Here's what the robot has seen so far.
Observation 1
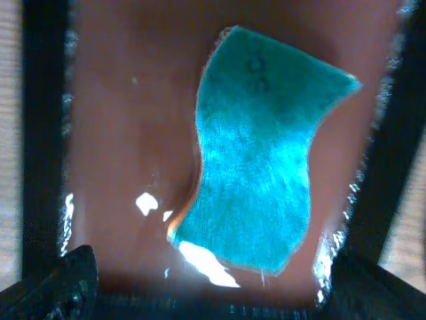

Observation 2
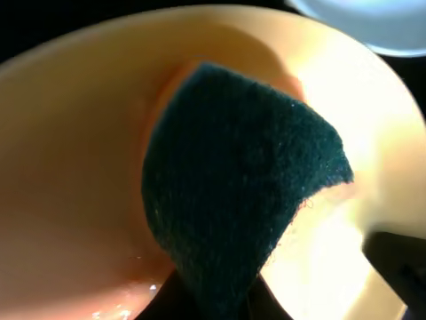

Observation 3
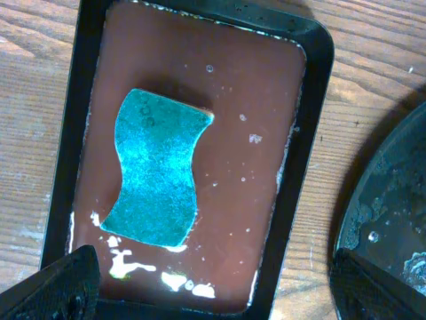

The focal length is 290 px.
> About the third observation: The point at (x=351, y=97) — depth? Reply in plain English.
Roughly 26.6 centimetres.
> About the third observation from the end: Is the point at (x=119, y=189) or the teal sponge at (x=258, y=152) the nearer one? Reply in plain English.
I'd say the teal sponge at (x=258, y=152).
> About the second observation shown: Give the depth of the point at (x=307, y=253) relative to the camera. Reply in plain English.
That's 12.4 centimetres.
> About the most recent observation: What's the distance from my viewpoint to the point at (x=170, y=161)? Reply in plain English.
The camera is 22.2 centimetres from the point at (x=170, y=161).
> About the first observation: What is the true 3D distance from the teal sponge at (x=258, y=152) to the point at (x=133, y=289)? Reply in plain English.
Straight line: 12.4 centimetres.
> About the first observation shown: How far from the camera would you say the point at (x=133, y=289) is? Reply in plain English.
It's about 18.9 centimetres away.
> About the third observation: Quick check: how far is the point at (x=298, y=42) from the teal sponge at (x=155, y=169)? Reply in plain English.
Roughly 16.1 centimetres in a straight line.
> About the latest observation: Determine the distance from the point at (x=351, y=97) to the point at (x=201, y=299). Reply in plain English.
That's roughly 23.5 centimetres.
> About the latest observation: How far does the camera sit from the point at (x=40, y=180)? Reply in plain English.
That's 24.5 centimetres.
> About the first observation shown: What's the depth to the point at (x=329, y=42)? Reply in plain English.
The camera is 15.6 centimetres from the point at (x=329, y=42).
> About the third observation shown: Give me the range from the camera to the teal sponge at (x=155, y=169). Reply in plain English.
Estimated at 22.1 centimetres.
